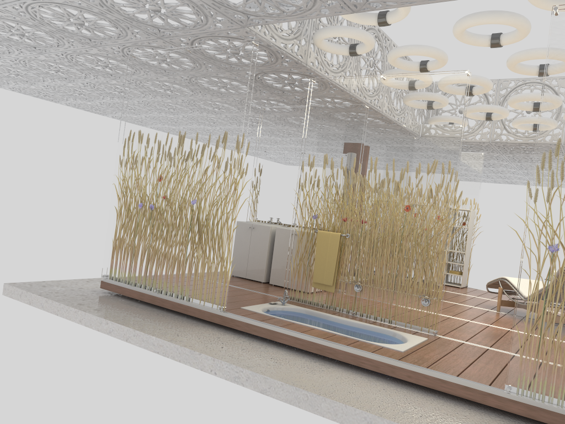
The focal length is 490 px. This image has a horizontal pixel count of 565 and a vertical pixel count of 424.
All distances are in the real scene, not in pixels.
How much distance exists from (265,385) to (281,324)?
3.16 ft

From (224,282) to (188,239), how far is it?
62 centimetres

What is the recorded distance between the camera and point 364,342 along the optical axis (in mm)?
4169

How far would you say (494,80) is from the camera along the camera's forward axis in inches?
371

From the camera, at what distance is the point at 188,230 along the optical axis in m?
4.93

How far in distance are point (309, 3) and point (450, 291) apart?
19.5 feet

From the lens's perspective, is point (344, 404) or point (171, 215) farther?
point (171, 215)

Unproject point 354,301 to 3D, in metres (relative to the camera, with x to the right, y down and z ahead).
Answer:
(0.77, 0.96, 5.25)

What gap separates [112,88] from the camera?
8569mm

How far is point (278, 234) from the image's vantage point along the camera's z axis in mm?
6653

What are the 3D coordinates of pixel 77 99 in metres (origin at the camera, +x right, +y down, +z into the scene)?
(-4.23, -2.33, 10.10)

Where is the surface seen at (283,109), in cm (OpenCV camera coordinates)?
(1, -155, 743)

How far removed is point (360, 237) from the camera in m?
5.26

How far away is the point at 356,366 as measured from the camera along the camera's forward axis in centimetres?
400

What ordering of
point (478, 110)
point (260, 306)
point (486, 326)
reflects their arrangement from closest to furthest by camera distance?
point (260, 306) < point (486, 326) < point (478, 110)

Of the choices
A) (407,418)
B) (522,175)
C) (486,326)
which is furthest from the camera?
(522,175)

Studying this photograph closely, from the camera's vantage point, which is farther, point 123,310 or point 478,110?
point 478,110

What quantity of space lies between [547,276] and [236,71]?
320cm

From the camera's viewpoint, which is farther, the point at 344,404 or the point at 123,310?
the point at 123,310

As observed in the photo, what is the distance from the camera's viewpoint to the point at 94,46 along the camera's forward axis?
20.2ft

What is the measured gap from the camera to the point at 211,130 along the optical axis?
485 cm

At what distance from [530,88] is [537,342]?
287 inches

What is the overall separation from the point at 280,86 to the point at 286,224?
2000 mm
